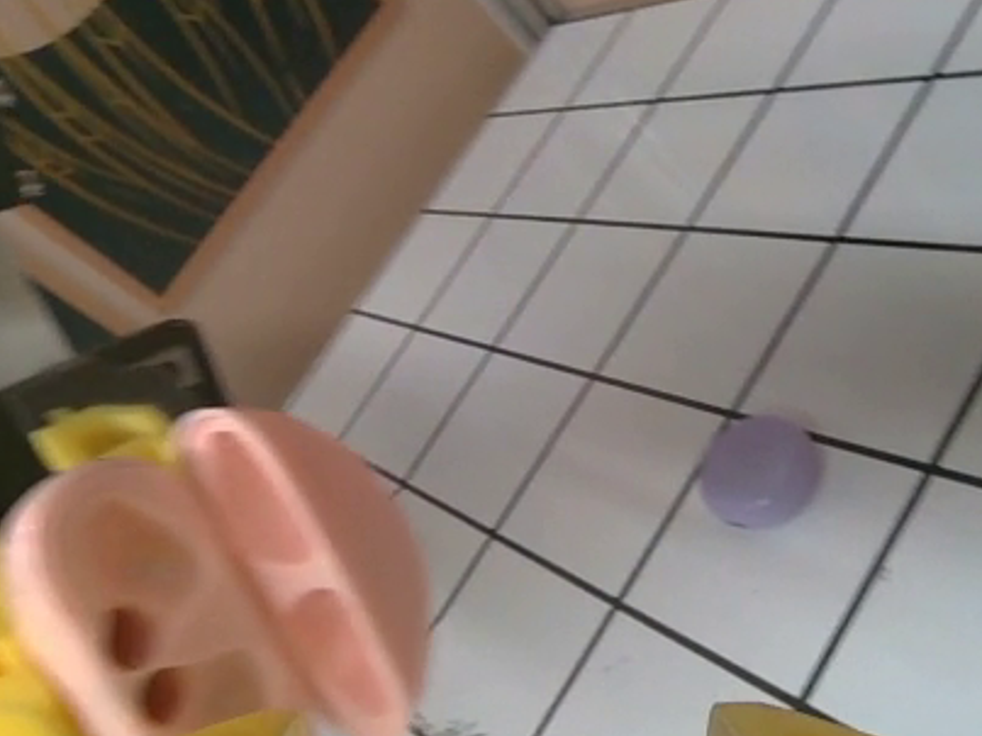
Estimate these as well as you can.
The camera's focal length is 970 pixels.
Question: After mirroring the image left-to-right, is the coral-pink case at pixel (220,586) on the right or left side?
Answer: right

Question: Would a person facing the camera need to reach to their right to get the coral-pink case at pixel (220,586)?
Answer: yes

